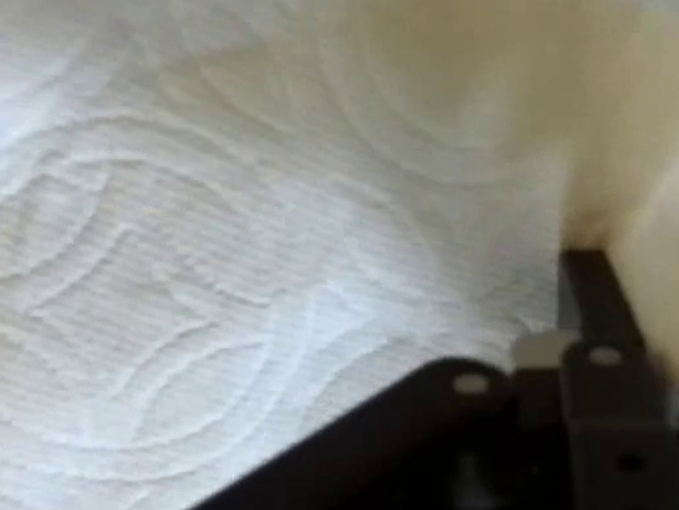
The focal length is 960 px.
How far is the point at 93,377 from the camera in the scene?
0.555ft

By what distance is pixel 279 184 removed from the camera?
0.512ft

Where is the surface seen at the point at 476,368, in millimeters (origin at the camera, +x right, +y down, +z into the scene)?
(17, 14, 122)

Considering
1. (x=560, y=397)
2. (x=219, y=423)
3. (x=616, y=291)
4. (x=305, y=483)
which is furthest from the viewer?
(x=219, y=423)

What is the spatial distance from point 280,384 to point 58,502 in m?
0.045

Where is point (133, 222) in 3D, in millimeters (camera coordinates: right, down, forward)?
(-33, -5, 159)

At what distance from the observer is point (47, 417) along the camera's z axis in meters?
0.173

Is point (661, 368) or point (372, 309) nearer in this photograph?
point (661, 368)

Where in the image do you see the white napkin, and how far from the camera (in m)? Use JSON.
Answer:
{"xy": [156, 245], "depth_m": 0.160}

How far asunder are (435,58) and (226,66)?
33 mm

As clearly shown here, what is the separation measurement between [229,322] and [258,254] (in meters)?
0.013

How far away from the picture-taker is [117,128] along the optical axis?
154 mm

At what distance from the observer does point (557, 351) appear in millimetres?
136

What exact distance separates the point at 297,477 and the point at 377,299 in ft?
0.203

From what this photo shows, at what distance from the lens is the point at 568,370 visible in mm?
123

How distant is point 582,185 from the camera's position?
0.502 ft

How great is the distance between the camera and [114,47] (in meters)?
0.150

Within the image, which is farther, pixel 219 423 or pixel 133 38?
pixel 219 423
